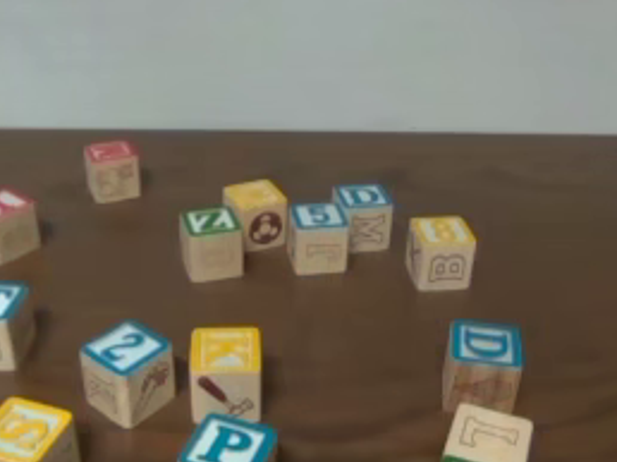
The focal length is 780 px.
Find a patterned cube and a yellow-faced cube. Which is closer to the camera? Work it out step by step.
Patterned cube: pixel (125, 360), depth: about 33.3 cm
Yellow-faced cube: pixel (438, 250), depth: about 42.5 cm
Comparison: 33.3 < 42.5
Closer: patterned cube
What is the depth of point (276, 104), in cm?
61.7
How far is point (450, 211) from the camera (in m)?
0.52
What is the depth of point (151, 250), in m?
0.47
